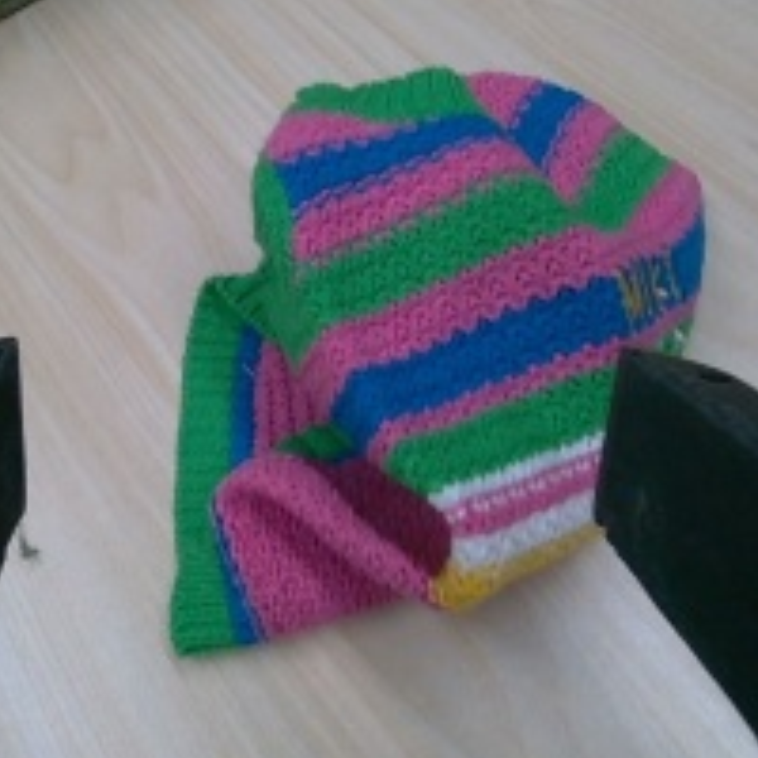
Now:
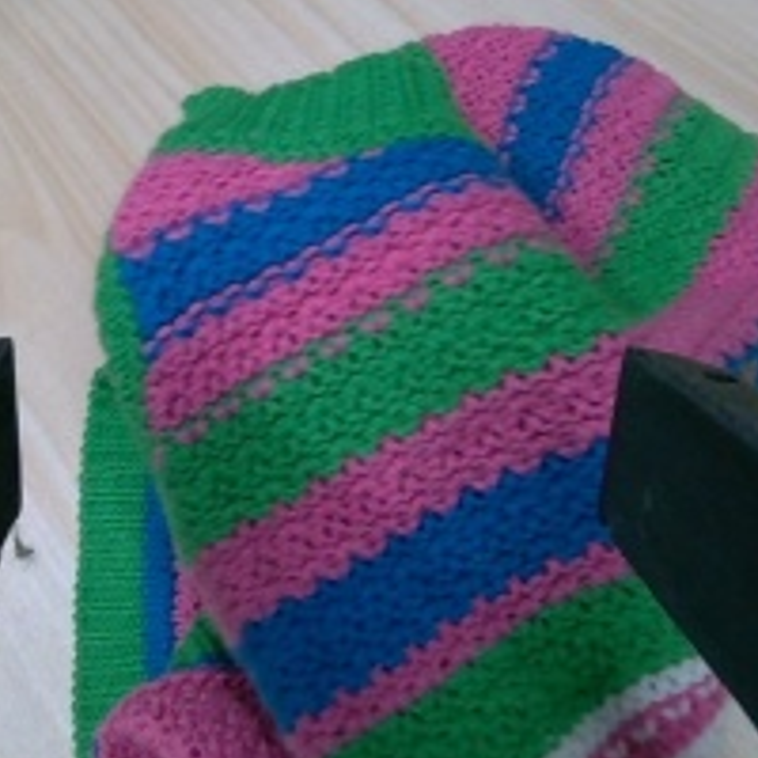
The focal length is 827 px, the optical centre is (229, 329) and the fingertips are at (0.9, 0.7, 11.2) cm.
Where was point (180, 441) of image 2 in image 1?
[313, 266]
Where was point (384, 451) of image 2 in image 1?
[441, 278]
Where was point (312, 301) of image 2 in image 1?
[395, 197]
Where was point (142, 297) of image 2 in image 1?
[291, 184]
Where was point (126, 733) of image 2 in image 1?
[241, 483]
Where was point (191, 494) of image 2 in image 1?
[316, 300]
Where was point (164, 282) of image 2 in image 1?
[305, 176]
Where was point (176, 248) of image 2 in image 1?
[312, 160]
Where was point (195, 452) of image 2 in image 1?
[321, 275]
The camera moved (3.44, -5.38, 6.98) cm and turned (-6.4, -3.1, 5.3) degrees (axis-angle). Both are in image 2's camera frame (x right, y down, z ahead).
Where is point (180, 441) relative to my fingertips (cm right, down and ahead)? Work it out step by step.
Match in image 1: (313, 266)
Lens distortion: small
Corrected for the turn = (313, 266) rotated by (6.4, 3.1, -5.3) degrees = (349, 161)
Disparity in y = 161 - 441 = -280 px
Pixels from centre = 161 - 329 = -168 px
Depth = (focal length * move down - pixels from centre * move ahead) / disparity = (827 * (-5.38) - (-168) * 6.98) / (-280) = (-4449.26 - (-1172.64)) / (-280) = -3276.62 / (-280) = 11.7 cm
Right of the camera = (x - centre x) * depth / focal length = (180 - 229) * 11.7 / 827 = -0.7 cm
Down from the camera = (y - centre y) * depth / focal length = (441 - 329) * 11.7 / 827 = 1.6 cm
Offset = (right, down, depth) - fingertips = (-0.7, 1.6, 11.7) - (0.9, 0.7, 11.2) = (-1.6, 0.9, 0.5) cm
Would closing now pinch that exact spot? maybe
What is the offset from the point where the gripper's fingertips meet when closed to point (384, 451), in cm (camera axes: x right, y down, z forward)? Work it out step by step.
Match in image 1: (441, 278)
Lens distortion: small
Corrected for the turn = (441, 278) rotated by (6.4, 3.1, -5.3) degrees = (483, 161)
Disparity in y = 161 - 451 = -290 px
Pixels from centre = 161 - 329 = -168 px
Depth = (focal length * move down - pixels from centre * move ahead) / disparity = (827 * (-5.38) - (-168) * 6.98) / (-290) = (-4449.26 - (-1172.64)) / (-290) = -3276.62 / (-290) = 11.3 cm
Right of the camera = (x - centre x) * depth / focal length = (384 - 229) * 11.3 / 827 = 2.1 cm
Down from the camera = (y - centre y) * depth / focal length = (451 - 329) * 11.3 / 827 = 1.7 cm
Offset = (right, down, depth) - fingertips = (2.1, 1.7, 11.3) - (0.9, 0.7, 11.2) = (1.2, 1.0, 0.1) cm
Would closing now pinch that exact spot? yes
